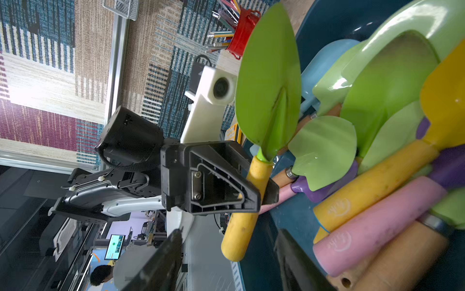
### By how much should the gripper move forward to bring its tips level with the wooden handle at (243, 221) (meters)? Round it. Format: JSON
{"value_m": 0.04}

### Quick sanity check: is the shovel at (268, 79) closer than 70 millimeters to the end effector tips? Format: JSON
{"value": false}

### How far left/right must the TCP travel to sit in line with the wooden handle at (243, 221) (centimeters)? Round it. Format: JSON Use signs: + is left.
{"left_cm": -1}

